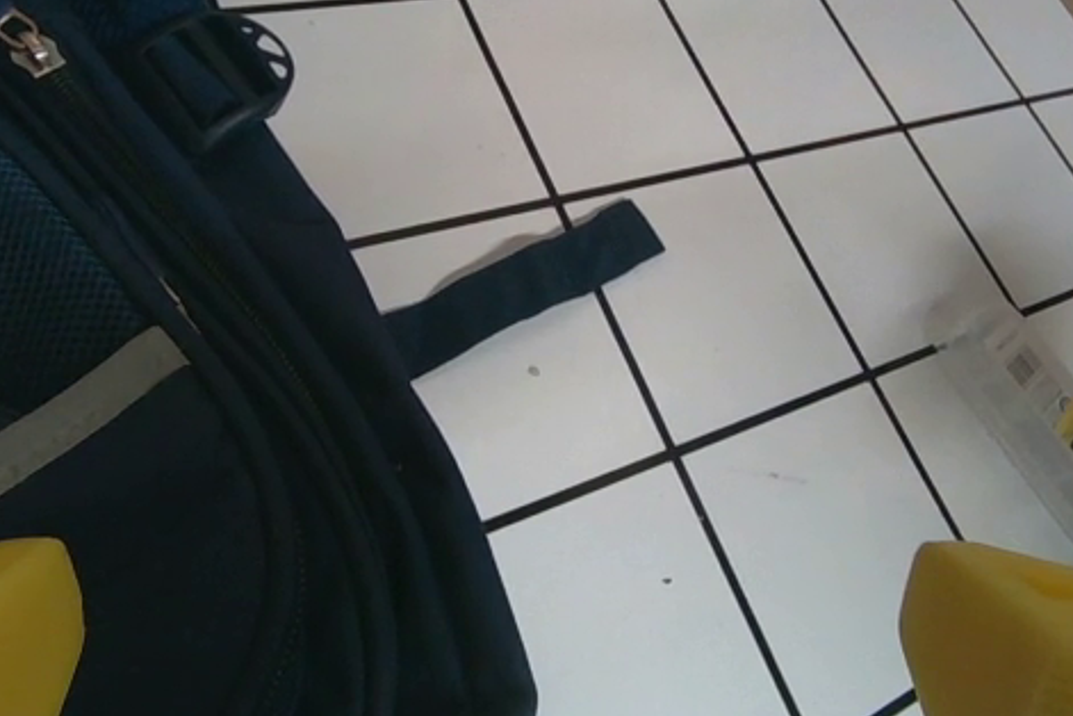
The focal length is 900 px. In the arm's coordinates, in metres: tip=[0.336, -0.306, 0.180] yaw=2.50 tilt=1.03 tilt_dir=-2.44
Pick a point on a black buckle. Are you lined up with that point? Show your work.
Black buckle: pixel (222, 69)
Going straight down, the gripper lands at: (251, 699)
Offset right in the image ≈ -0.036 m
Offset up in the image ≈ 0.134 m
Image right, in the arm's axes = (cos(yaw), sin(yaw)) = (cos(2.50), sin(2.50)) = (-0.801, 0.598)
Image up, in the arm's axes = (-sin(yaw), cos(yaw)) = (-0.598, -0.801)
Move = offset right · image right + offset up · image up = -0.036 · (-0.801, 0.598) + 0.134 · (-0.598, -0.801) = (-0.051, -0.129) m
Target = tip + move = (0.336, -0.306) + (-0.051, -0.129) = (0.285, -0.435) m
Distance to move = √((-0.051)² + (-0.129)²) = 0.139 m
Lined up (within 0.02 m)? 0.139 ≥ 0.02, so no
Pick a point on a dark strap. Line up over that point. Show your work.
Dark strap: pixel (529, 286)
Going straight down, the gripper lands at: (251, 699)
Offset right in the image ≈ 0.076 m
Offset up in the image ≈ 0.130 m
Image right, in the arm's axes = (cos(yaw), sin(yaw)) = (cos(2.50), sin(2.50)) = (-0.801, 0.598)
Image up, in the arm's axes = (-sin(yaw), cos(yaw)) = (-0.598, -0.801)
Move = offset right · image right + offset up · image up = 0.076 · (-0.801, 0.598) + 0.130 · (-0.598, -0.801) = (-0.139, -0.059) m
Target = tip + move = (0.336, -0.306) + (-0.139, -0.059) = (0.197, -0.365) m
Distance to move = √((-0.139)² + (-0.059)²) = 0.151 m
Lined up already (within 0.02 m)? 0.151 ≥ 0.02, so no
